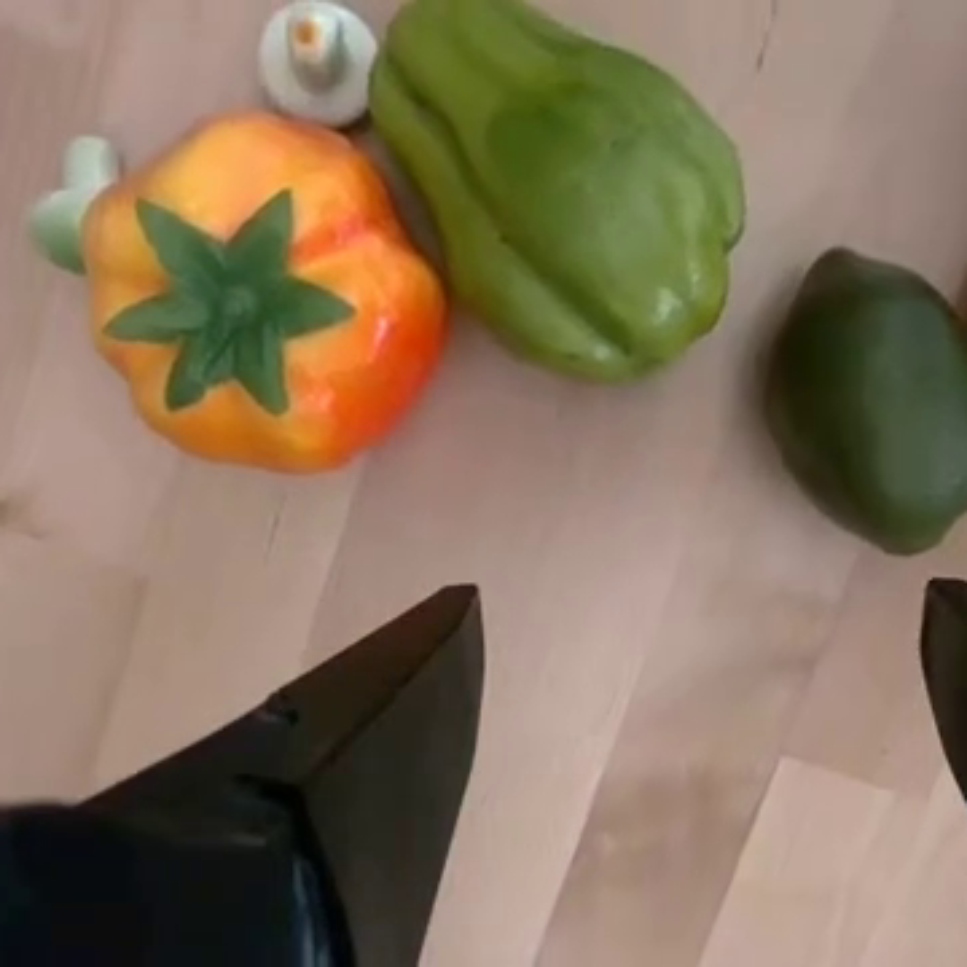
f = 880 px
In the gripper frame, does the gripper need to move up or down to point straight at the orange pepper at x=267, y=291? up
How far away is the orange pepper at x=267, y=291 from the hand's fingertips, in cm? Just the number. 12
